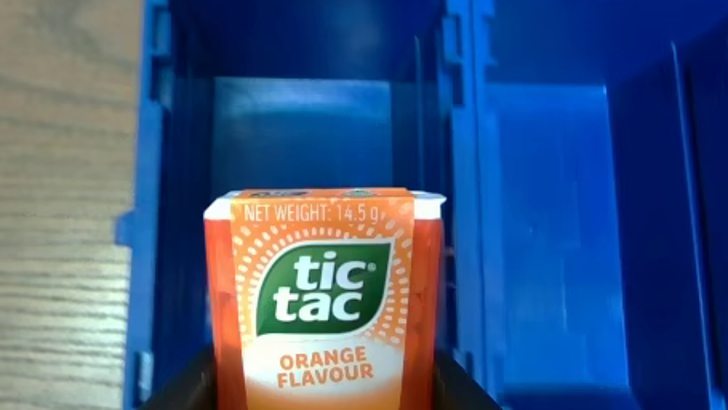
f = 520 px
Q: Checking: how far is the surface at [376, 7] from my camera right now? (Unit: centimeters) A rough figure will do.
A: 17 cm
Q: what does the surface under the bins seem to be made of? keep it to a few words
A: wood, or something wood-look
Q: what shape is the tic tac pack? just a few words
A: a rectangular box
Q: distance from camera to the surface at [66, 340]? (Unit: centimeters) A rough figure will do.
A: 21 cm
Q: Do you think the orange mint box at pixel [325, 298] or the blue bin at pixel [613, 90] is closer to the camera?
A: The orange mint box
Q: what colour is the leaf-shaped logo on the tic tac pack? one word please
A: green
